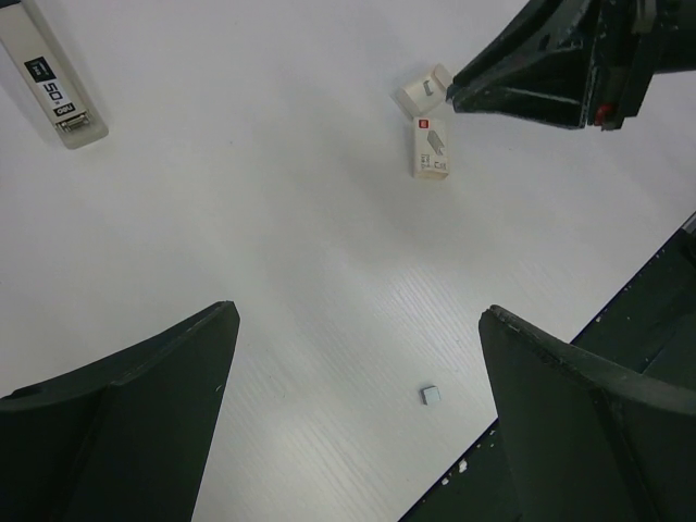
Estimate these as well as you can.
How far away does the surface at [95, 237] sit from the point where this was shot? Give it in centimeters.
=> The surface at [95, 237] sits about 30.9 centimeters away.
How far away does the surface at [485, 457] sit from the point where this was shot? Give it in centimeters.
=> The surface at [485, 457] sits about 33.6 centimeters away.
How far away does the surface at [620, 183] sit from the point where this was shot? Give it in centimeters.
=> The surface at [620, 183] sits about 42.8 centimeters away.
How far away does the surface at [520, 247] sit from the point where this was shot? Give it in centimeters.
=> The surface at [520, 247] sits about 38.5 centimeters away.
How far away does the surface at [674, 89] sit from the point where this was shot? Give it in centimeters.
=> The surface at [674, 89] sits about 47.3 centimeters away.
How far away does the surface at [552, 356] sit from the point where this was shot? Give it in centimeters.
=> The surface at [552, 356] sits about 9.6 centimeters away.
